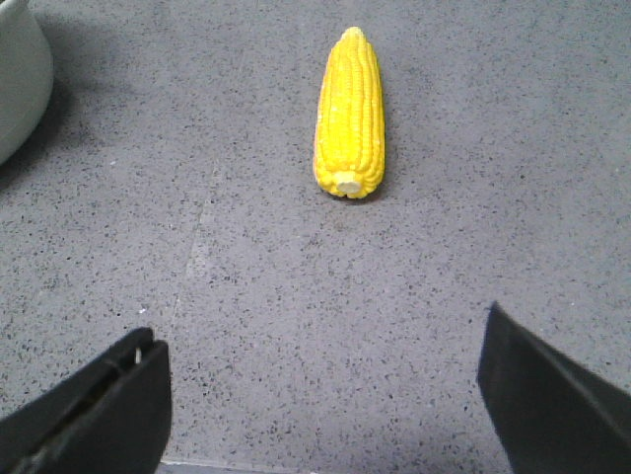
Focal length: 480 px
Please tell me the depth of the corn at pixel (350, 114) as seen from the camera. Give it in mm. around 350 mm
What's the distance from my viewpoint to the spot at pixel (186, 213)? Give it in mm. around 355 mm
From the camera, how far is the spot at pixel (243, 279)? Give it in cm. around 32.3 cm
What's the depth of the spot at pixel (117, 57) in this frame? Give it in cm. around 46.0 cm
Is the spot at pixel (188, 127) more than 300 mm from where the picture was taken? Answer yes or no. yes
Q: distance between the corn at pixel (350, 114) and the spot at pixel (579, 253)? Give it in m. around 0.184 m
